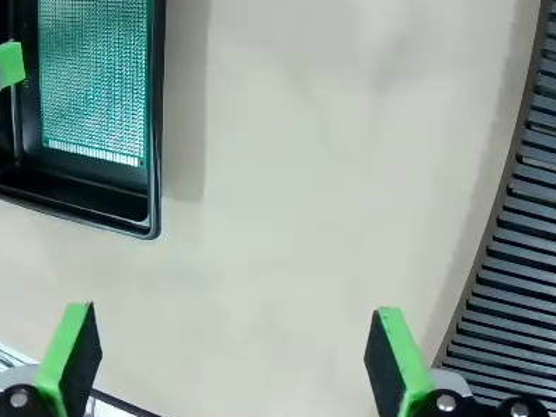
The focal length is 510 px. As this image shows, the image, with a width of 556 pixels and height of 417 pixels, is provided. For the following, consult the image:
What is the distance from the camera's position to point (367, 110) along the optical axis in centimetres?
23.8

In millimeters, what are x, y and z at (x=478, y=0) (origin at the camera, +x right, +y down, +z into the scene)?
(93, -92, 202)

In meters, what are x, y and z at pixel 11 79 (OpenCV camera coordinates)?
(-0.140, -0.068, 0.234)

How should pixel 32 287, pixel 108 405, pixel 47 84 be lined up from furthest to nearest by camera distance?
pixel 108 405
pixel 32 287
pixel 47 84

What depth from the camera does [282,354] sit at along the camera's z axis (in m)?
0.315

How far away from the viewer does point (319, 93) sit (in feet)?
0.794

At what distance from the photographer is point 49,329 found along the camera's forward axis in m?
0.381

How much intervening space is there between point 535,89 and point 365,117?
0.083m

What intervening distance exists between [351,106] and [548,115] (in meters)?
0.094

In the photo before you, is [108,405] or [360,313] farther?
[108,405]

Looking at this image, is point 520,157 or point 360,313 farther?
point 360,313

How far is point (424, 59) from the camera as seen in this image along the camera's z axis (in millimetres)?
220

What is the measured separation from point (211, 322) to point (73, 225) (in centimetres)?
11.5

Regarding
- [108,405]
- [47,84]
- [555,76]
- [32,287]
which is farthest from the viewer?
[108,405]

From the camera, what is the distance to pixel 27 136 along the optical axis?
11.98 inches

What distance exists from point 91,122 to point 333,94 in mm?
147

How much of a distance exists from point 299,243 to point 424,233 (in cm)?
6.9

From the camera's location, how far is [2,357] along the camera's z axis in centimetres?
67.5

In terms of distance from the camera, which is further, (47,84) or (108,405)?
(108,405)

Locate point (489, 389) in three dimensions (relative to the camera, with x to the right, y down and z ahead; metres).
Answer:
(0.121, 0.102, 0.256)

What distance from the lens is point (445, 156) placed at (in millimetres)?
236

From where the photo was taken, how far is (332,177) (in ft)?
0.847

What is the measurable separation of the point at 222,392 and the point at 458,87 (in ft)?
0.844
